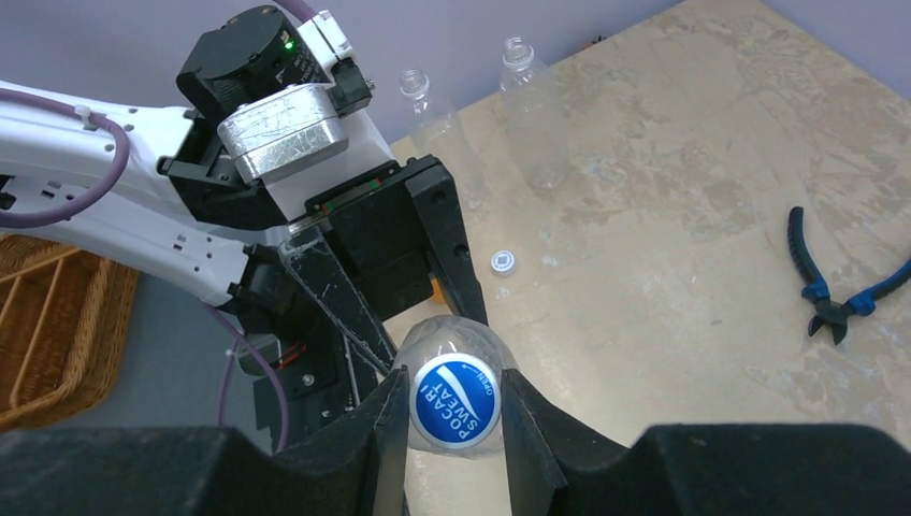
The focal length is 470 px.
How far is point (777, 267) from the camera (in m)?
0.488
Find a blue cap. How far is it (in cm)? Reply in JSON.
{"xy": [453, 387], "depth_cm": 14.0}
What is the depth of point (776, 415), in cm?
42.5
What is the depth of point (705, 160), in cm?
57.6
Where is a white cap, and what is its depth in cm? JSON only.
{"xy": [504, 258], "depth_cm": 58.4}
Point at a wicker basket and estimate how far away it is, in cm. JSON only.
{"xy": [68, 290], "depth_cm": 75.1}
